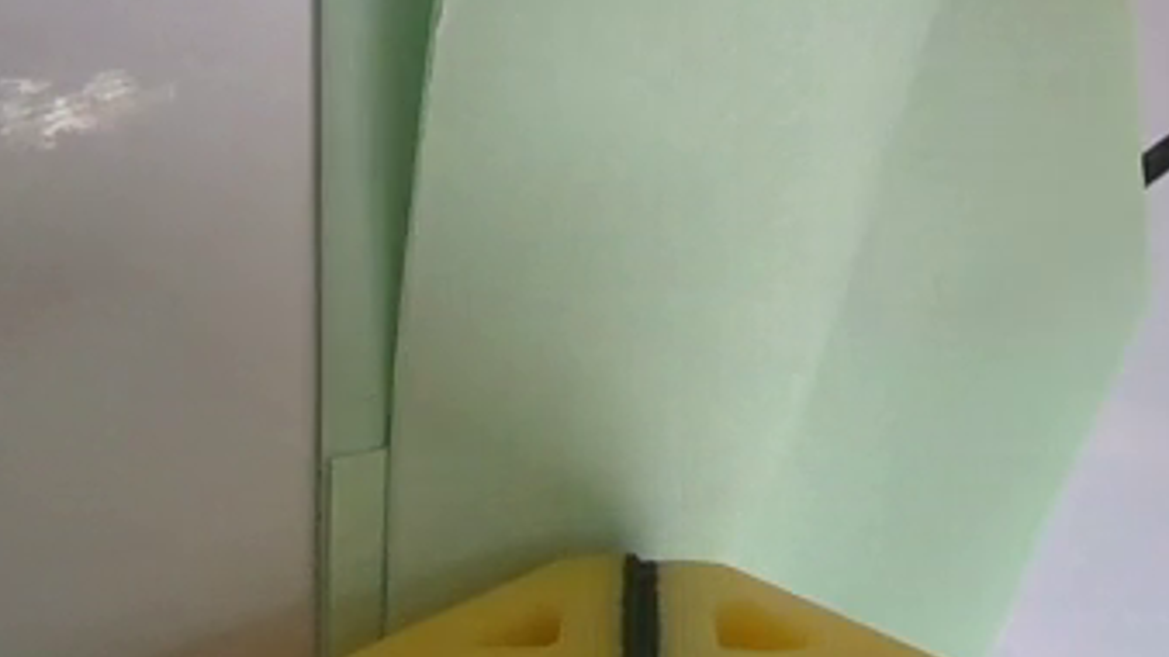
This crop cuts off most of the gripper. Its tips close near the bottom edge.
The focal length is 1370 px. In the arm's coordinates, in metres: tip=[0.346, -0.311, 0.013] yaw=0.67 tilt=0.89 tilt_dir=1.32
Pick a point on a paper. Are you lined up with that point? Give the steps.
Paper: at (731, 126)
Spot straight below the gripper: (583, 611)
Gap right in the image ≈ 0.009 m
Gap up in the image ≈ 0.035 m
Image right, in the arm's axes = (cos(yaw), sin(yaw)) = (cos(0.67), sin(0.67)) = (0.784, 0.621)
Image up, in the arm's axes = (-sin(yaw), cos(yaw)) = (-0.621, 0.784)
Move = gap right × image right + gap up × image up = 0.009 × (0.784, 0.621) + 0.035 × (-0.621, 0.784) = (-0.015, 0.033) m
Goal = tip + move = (0.346, -0.311) + (-0.015, 0.033) = (0.331, -0.278) m
Length of the move = √((-0.015)² + 0.033²) = 0.036 m
Lined up (within 0.02 m)? 0.036 ≥ 0.02, so no
